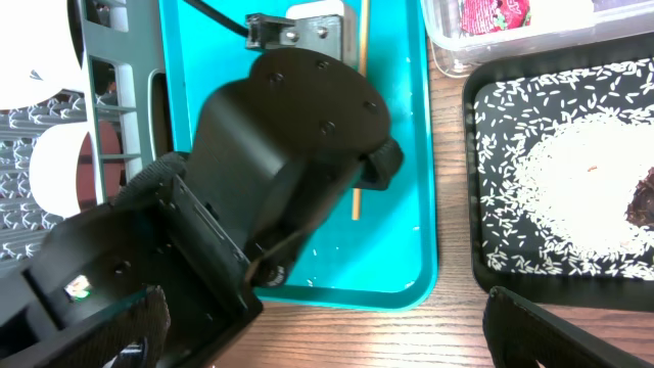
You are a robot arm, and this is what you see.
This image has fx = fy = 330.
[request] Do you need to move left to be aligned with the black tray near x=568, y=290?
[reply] No
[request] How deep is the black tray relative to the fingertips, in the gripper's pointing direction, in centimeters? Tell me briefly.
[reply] 13.7 cm.
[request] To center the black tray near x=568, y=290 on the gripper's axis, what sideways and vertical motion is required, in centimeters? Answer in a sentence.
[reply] Move the gripper 19.8 cm to the right and 12.0 cm down.
